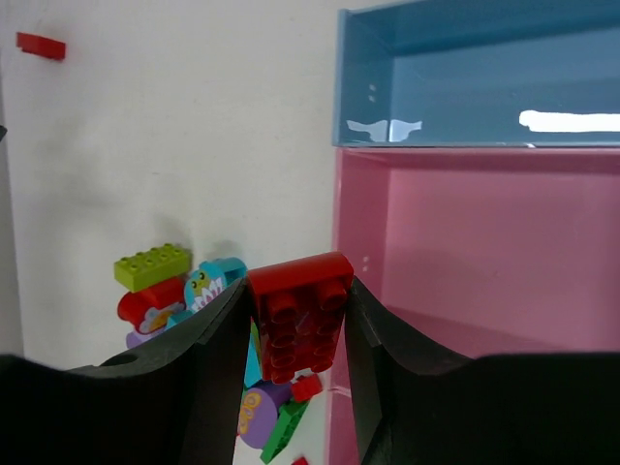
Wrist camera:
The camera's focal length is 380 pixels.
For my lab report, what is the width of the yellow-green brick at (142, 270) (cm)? I'd say 3.4 cm.
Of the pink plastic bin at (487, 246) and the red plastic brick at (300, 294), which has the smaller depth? The red plastic brick is closer.
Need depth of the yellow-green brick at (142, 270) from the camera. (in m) Around 0.358 m.
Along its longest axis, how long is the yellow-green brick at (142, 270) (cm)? Roughly 7.2 cm at its longest.
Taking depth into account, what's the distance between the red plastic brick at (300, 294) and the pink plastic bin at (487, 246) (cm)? approx 16.5 cm
